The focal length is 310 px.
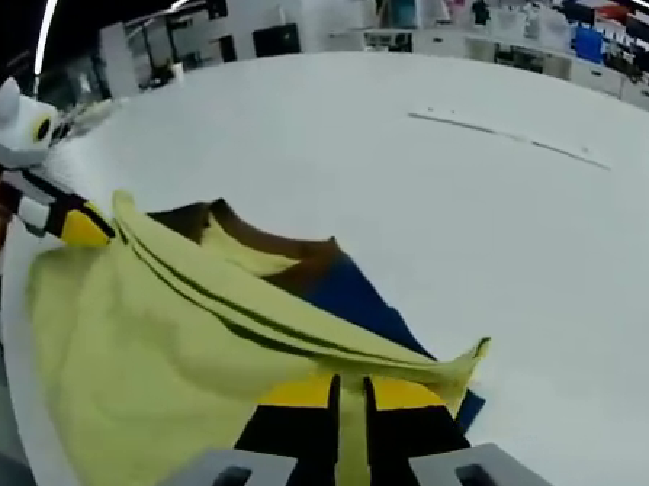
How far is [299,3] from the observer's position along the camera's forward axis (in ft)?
6.883

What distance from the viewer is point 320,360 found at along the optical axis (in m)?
0.141

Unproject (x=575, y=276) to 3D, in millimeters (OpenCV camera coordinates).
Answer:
(170, 23, 158)

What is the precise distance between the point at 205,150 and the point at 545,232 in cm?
42.3

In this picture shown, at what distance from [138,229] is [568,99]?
768 mm

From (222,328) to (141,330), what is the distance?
2.56 inches

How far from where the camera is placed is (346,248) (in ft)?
0.703

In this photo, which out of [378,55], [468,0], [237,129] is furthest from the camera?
[468,0]

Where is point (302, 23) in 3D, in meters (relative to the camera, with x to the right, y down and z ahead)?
(-0.241, -1.941, 2.230)

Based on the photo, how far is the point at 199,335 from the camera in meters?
0.163

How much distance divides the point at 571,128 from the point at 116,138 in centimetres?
97.1

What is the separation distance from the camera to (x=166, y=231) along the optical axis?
0.229m

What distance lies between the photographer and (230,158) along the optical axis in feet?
1.199

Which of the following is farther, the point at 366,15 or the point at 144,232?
the point at 366,15

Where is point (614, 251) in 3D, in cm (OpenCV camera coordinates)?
(22.9, 0.7, 16.3)

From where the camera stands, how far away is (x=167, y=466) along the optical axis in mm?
111

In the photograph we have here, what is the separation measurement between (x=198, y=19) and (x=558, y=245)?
21.486 feet

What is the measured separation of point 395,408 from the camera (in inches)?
3.15

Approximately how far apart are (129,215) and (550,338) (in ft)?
1.149

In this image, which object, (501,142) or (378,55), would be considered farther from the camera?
(378,55)

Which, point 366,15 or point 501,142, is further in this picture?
point 366,15

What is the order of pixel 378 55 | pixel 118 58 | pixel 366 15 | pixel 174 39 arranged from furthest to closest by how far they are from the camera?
pixel 174 39, pixel 118 58, pixel 366 15, pixel 378 55

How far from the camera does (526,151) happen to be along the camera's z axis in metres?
0.288
